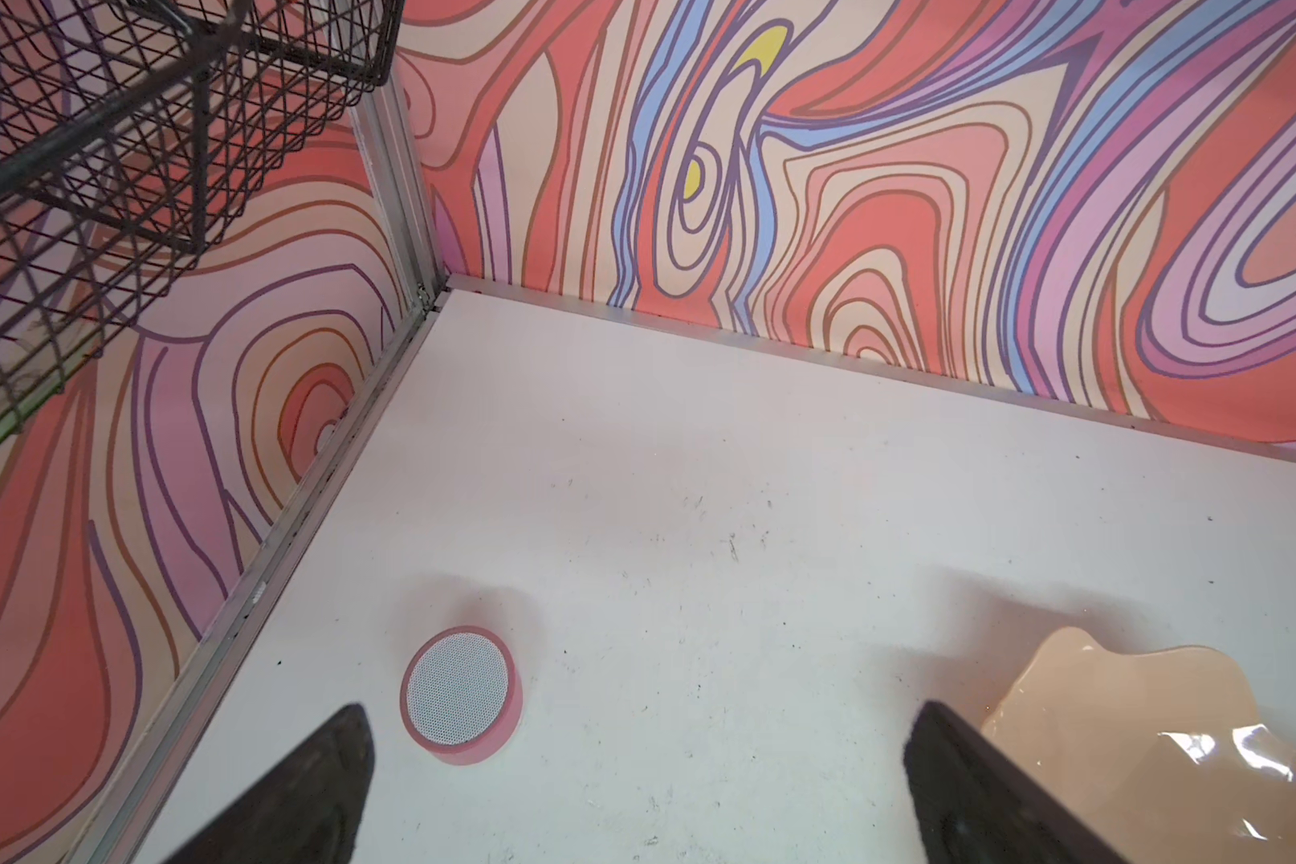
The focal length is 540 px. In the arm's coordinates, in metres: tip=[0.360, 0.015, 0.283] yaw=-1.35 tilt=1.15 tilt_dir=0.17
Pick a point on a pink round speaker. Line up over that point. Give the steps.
Pink round speaker: at (462, 693)
Where the gripper would land: (582, 855)
Error right in the image ≈ -0.070 m
Error up in the image ≈ 0.064 m
Image right, in the arm's axes = (cos(yaw), sin(yaw)) = (cos(-1.35), sin(-1.35)) = (0.219, -0.976)
Image up, in the arm's axes = (-sin(yaw), cos(yaw)) = (0.976, 0.219)
Move = error right · image right + error up · image up = -0.070 · (0.219, -0.976) + 0.064 · (0.976, 0.219) = (0.047, 0.082) m
Target = tip + move = (0.360, 0.015) + (0.047, 0.082) = (0.407, 0.097) m
Distance to move = √(0.047² + 0.082²) = 0.095 m
Lined up before the move (within 0.02 m)? 0.095 ≥ 0.02, so no
